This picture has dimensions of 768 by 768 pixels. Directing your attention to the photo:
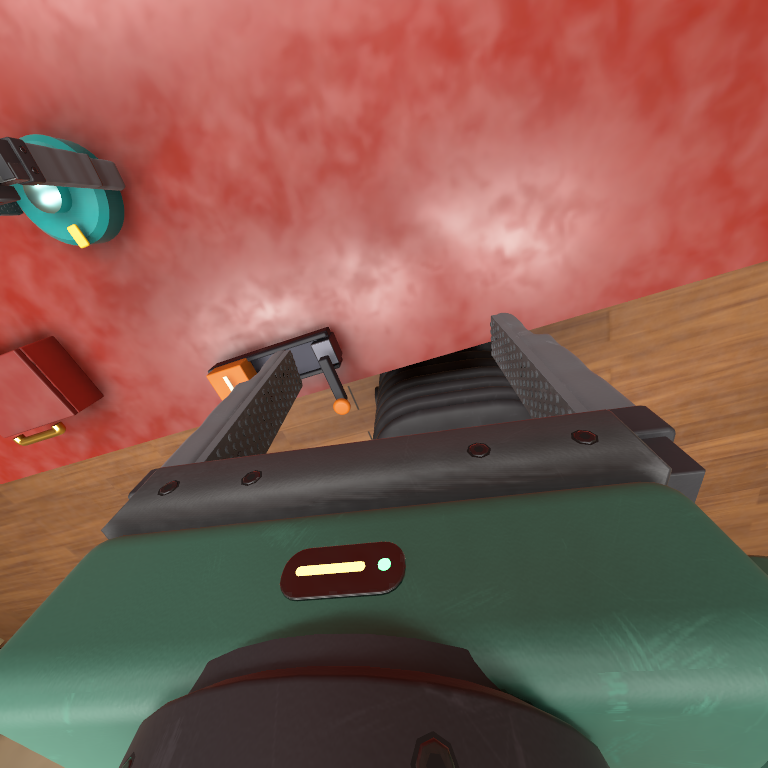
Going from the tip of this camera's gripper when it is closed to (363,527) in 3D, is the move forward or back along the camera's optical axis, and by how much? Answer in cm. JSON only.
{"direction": "back", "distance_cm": 13.0}

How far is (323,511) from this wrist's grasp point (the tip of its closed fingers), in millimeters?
130

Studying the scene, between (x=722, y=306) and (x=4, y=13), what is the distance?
5.696 ft

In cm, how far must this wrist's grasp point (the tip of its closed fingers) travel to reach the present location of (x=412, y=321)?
23.8

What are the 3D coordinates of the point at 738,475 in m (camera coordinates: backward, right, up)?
(-1.483, 1.609, -0.415)

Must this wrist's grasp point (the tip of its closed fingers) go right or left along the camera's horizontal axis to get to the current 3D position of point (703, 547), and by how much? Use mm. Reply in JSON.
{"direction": "right", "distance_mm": 38}

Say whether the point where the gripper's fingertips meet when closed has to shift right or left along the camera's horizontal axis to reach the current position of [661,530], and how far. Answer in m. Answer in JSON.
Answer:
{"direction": "right", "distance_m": 0.035}

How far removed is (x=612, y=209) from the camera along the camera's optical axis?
0.347 m

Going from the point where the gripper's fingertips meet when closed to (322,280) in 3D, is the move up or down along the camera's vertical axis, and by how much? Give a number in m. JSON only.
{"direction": "up", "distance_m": 0.107}

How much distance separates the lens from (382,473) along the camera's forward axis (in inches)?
2.64

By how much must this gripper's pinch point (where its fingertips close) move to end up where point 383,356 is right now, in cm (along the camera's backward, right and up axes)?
(-25.2, -0.4, 1.9)

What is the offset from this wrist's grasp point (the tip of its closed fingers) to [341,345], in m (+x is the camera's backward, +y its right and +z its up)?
(-0.247, -0.060, 0.033)

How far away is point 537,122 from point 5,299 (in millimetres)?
658

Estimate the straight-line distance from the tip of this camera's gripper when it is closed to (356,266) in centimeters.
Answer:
23.6

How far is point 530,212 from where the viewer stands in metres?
0.351

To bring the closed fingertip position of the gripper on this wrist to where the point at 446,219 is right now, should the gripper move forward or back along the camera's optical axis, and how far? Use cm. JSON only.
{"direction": "forward", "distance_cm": 17.3}

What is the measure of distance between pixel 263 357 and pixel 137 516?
37.5 centimetres

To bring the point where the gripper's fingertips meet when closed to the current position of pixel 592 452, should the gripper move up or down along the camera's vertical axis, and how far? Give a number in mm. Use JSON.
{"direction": "down", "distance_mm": 31}

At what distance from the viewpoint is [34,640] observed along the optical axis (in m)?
0.049

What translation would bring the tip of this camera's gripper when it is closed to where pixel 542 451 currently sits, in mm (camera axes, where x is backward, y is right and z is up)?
(121, 27, -31)
